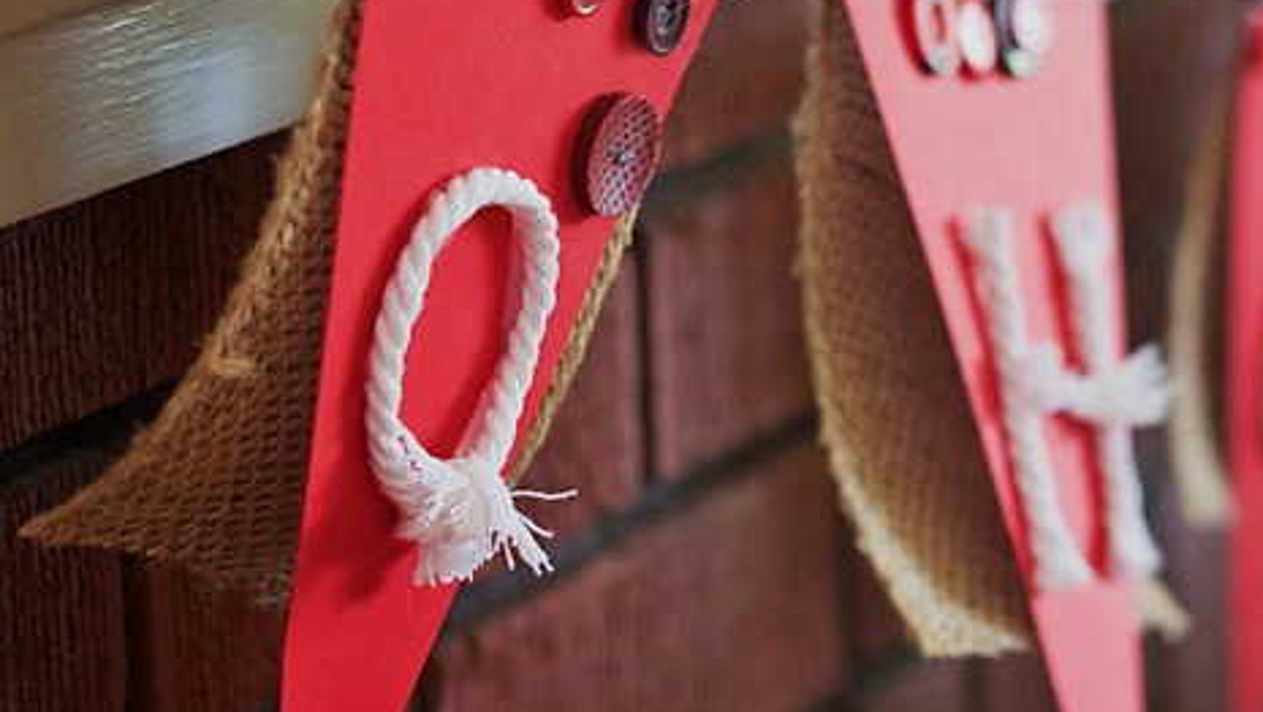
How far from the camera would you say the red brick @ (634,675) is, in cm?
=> Estimated at 96.3 cm.
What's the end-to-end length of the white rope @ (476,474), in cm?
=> Approximately 7.5 cm.
